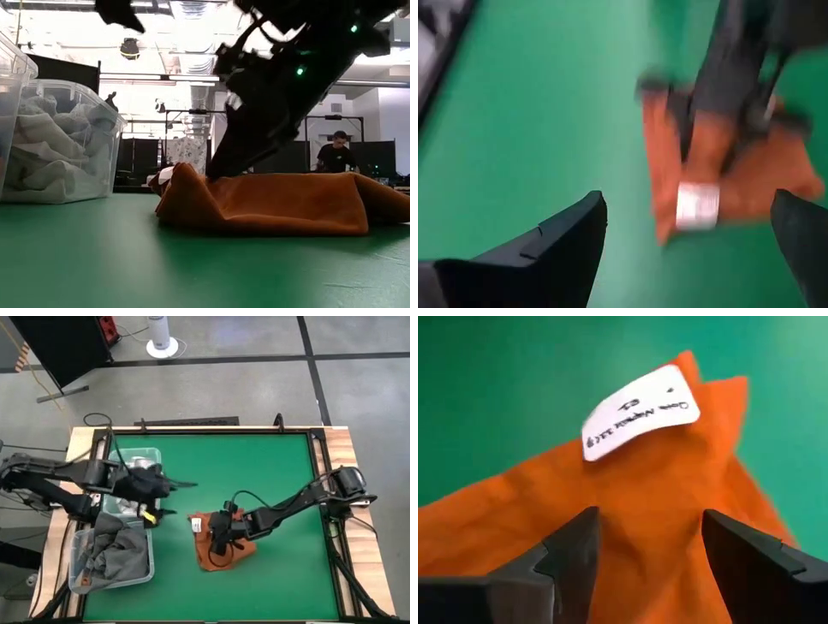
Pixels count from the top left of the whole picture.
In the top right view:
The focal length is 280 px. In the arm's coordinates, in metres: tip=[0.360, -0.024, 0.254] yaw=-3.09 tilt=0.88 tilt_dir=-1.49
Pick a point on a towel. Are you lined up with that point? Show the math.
Towel: pixel (730, 179)
Where the gripper would land if lowered vertically: (681, 279)
Gap right in the image ≈ 0.059 m
Gap up in the image ≈ 0.102 m
Image right, in the arm's axes = (cos(yaw), sin(yaw)) = (cos(-3.09), sin(-3.09)) = (-0.999, -0.052)
Image up, in the arm's axes = (-sin(yaw), cos(yaw)) = (0.052, -0.999)
Move = gap right · image right + gap up · image up = 0.059 · (-0.999, -0.052) + 0.102 · (0.052, -0.999) = (-0.054, -0.105) m
Target = tip + move = (0.360, -0.024) + (-0.054, -0.105) = (0.306, -0.129) m
Distance to move = √((-0.054)² + (-0.105)²) = 0.118 m
Lined up (within 0.02 m)? 0.118 ≥ 0.02, so no
